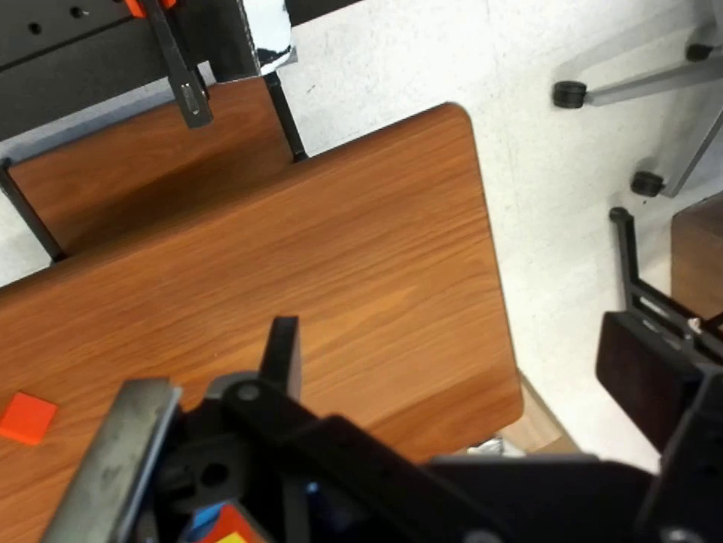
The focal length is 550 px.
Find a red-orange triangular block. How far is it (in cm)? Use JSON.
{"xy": [26, 417], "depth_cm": 37.8}
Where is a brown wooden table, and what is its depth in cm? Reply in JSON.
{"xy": [367, 249], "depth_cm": 41.2}
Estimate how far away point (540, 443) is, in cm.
57.2
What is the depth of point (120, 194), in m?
0.93
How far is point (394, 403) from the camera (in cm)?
50.6
